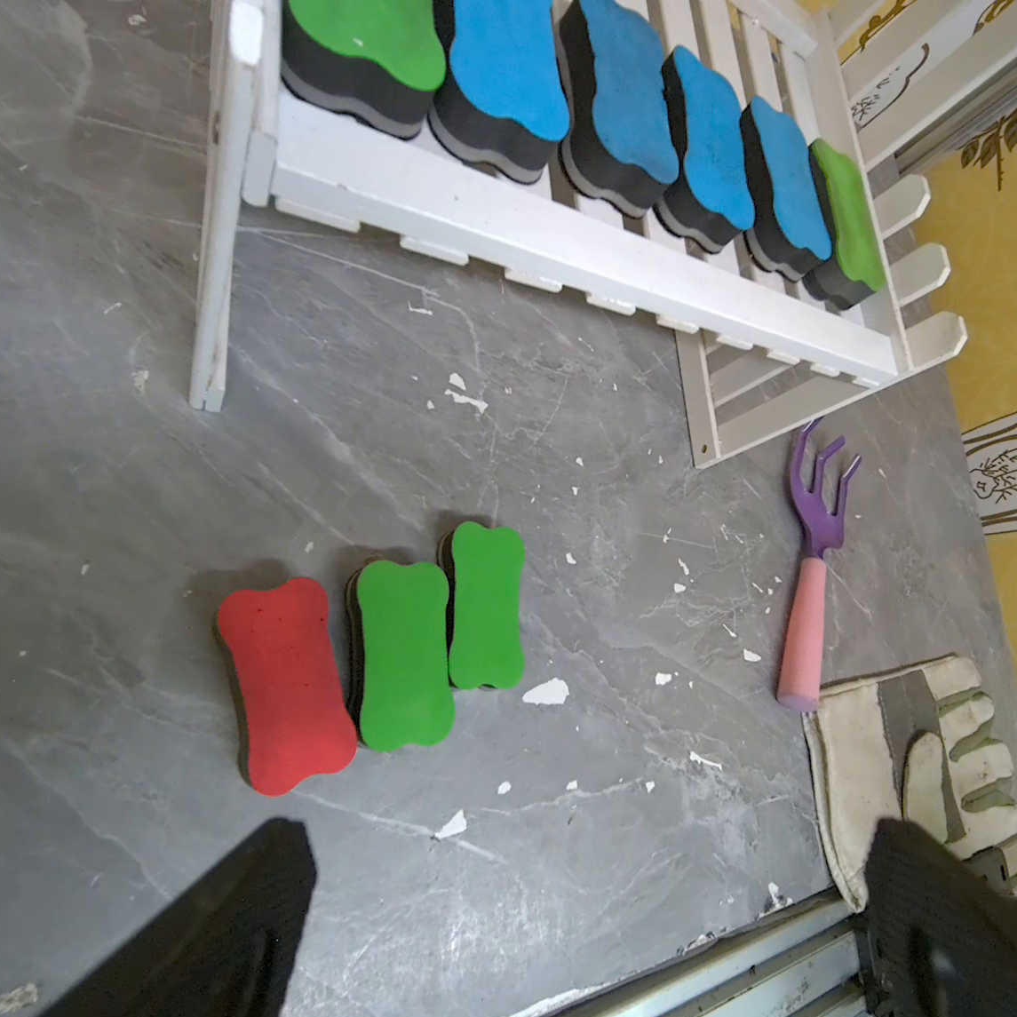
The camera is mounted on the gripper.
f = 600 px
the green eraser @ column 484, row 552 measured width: 0.031 meters.
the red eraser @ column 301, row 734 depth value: 0.220 meters.
